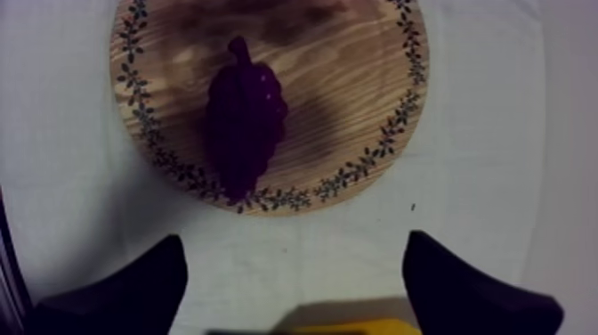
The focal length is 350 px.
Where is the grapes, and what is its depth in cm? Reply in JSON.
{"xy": [246, 116], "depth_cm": 25.3}
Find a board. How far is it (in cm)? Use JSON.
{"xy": [347, 79], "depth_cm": 31.4}
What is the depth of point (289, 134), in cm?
30.7
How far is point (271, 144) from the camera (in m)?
0.265
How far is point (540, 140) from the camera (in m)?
0.408
